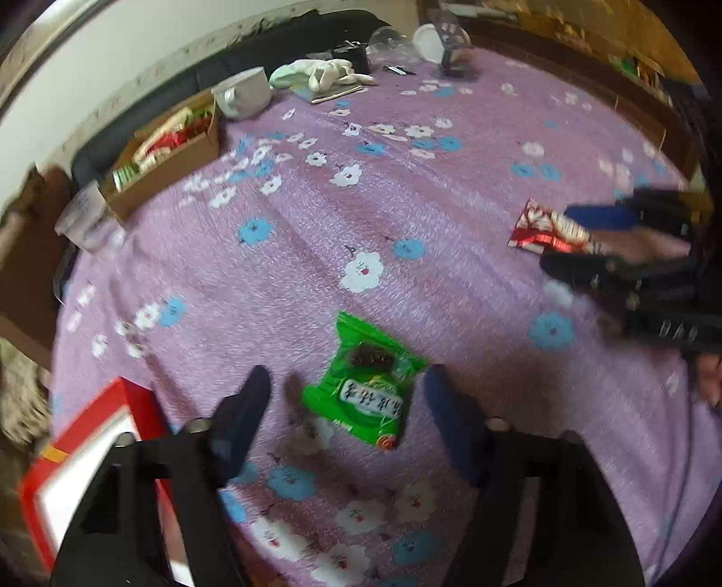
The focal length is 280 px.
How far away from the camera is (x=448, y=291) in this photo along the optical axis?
14.2cm

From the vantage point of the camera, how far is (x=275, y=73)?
34.9cm

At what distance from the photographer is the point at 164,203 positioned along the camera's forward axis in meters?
0.252

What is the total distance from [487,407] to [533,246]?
0.098 meters

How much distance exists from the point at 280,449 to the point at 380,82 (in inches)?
17.58

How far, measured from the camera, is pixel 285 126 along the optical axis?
0.282 meters

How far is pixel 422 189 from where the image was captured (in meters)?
0.183

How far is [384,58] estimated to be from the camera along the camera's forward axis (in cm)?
38.4

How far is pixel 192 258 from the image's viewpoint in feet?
0.629

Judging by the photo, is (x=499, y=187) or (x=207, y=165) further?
(x=207, y=165)

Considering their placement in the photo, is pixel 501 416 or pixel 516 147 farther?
pixel 516 147

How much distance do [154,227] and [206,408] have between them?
0.205m

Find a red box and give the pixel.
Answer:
(89,447)

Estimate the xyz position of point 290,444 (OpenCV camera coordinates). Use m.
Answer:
(-0.027, 0.070, 0.117)

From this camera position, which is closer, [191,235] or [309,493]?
[309,493]

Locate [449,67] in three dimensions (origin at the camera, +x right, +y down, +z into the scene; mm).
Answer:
(168, -378, 320)

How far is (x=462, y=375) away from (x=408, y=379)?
0.027 m

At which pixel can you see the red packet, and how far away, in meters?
[548, 228], 0.132 meters

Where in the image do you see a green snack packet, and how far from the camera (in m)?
(367, 389), 0.109 m

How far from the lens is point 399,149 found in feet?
0.692
